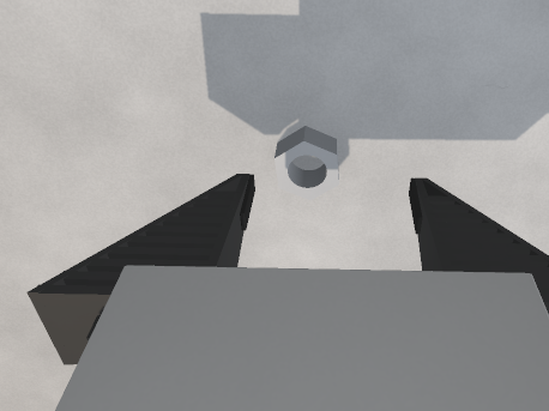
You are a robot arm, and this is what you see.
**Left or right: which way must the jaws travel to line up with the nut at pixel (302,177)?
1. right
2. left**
2

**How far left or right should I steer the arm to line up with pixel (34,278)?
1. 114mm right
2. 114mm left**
2

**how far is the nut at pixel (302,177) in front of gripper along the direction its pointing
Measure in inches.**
0.5in

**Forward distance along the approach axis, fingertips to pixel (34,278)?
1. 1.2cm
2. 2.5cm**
1

